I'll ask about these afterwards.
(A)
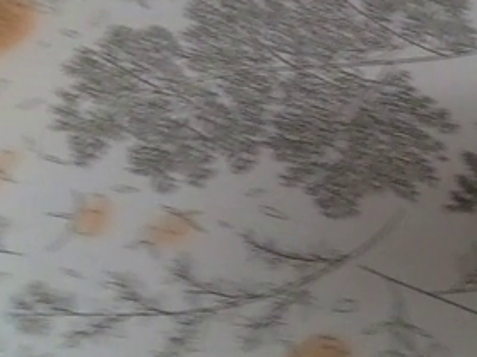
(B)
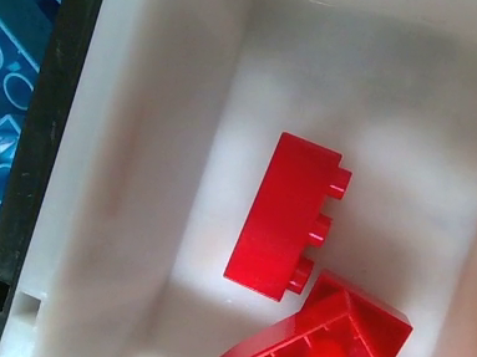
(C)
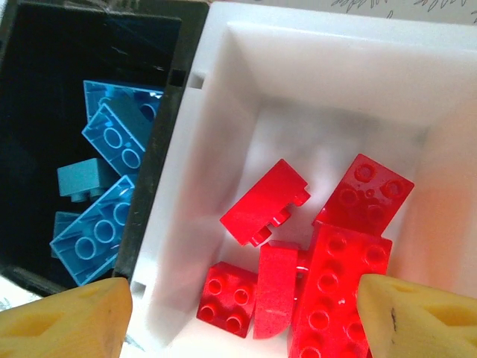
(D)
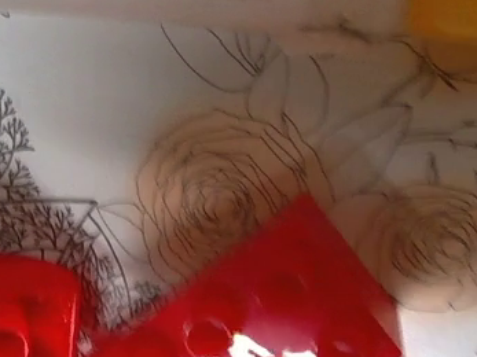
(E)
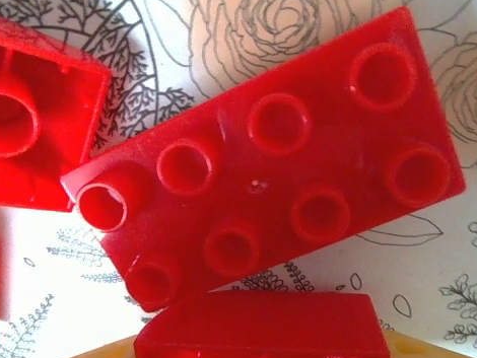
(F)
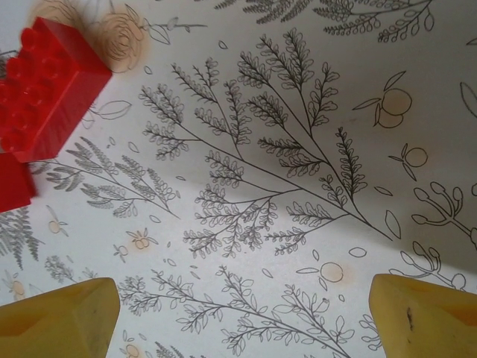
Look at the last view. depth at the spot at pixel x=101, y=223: 160mm
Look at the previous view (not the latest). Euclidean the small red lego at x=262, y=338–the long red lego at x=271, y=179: 32mm
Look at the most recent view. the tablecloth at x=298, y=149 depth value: 115mm
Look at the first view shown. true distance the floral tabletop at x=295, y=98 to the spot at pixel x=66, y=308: 103mm
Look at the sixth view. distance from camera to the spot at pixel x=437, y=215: 102mm
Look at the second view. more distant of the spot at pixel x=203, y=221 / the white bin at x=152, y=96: the spot at pixel x=203, y=221
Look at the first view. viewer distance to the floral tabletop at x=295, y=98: 234mm
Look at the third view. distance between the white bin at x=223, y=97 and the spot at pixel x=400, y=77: 75mm
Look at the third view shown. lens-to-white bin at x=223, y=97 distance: 131mm
